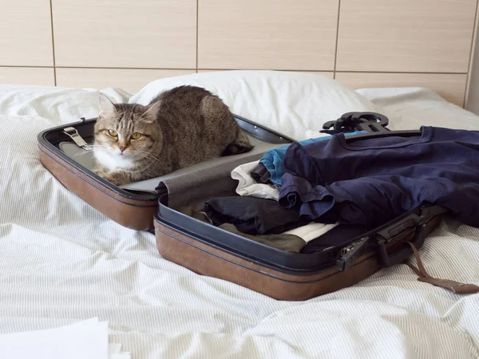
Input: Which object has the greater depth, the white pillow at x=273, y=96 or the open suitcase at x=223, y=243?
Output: The white pillow
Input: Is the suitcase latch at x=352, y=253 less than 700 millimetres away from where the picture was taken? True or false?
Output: False
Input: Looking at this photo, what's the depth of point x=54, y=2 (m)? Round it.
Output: 2.81 metres
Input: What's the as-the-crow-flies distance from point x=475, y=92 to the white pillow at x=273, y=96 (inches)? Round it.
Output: 41 inches
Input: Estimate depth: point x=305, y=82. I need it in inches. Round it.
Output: 97 inches
